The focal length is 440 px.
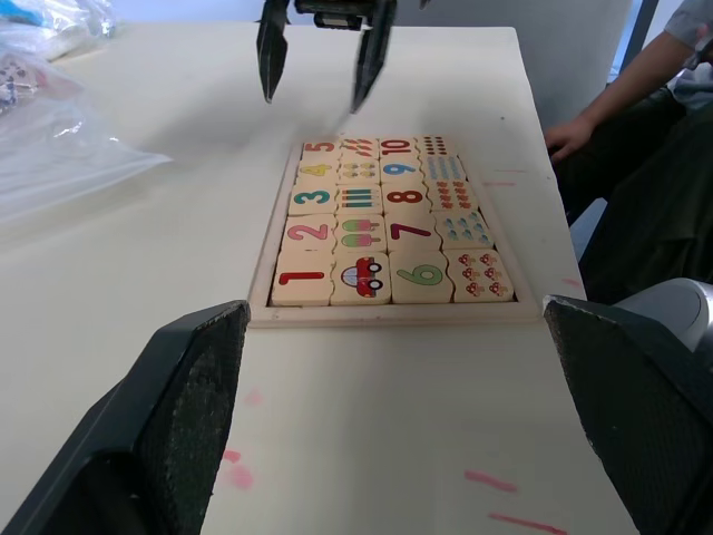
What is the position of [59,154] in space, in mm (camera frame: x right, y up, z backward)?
(-193, 73, -284)

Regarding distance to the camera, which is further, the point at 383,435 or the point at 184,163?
the point at 184,163

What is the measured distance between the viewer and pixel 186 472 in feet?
0.215

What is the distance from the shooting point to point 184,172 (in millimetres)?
311

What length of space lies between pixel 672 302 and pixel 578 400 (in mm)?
347

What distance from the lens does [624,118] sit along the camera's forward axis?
84.1cm

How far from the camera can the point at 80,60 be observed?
55.2 cm

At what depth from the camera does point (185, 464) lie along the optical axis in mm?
65

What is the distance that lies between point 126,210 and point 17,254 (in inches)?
2.42

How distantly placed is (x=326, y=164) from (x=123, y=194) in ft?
0.446

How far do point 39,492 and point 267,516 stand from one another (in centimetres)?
9.6

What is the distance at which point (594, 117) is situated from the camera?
0.844 meters

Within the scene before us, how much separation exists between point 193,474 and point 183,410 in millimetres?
11

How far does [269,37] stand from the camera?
0.320 meters

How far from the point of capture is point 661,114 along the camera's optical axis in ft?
2.718

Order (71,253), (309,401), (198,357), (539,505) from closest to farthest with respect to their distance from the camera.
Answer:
(198,357) → (539,505) → (309,401) → (71,253)

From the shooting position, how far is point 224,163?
0.321 m

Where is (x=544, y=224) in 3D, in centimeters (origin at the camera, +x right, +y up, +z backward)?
(11.0, 2.4, -25.4)

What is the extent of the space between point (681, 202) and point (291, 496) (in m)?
0.666

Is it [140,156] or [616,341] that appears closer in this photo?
[616,341]

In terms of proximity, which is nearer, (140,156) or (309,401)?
(309,401)

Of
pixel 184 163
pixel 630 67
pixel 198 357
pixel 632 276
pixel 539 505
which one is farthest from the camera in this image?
pixel 630 67

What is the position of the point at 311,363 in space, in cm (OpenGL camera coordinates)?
(-1.8, -3.9, -17.8)
